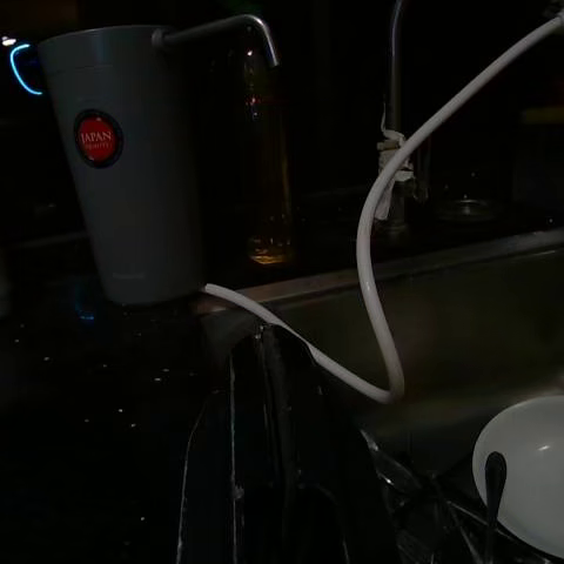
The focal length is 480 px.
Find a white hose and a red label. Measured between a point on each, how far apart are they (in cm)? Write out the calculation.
White hose: pixel (378, 394), depth ≈ 40.2 cm
Red label: pixel (96, 132), depth ≈ 39.7 cm
Gap in the image plane ≈ 32.1 cm
Depth gap = 40.2 - 39.7 = 0.5 cm
Straight-line distance = sqrt(gap in the image plane^2 + depth gap^2) = sqrt(32.1^2 + 0.5^2) = 32.1 cm
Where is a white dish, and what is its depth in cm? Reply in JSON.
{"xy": [548, 437], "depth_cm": 47.2}
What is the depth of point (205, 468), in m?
0.07
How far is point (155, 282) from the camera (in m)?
0.45
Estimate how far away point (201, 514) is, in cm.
6.4
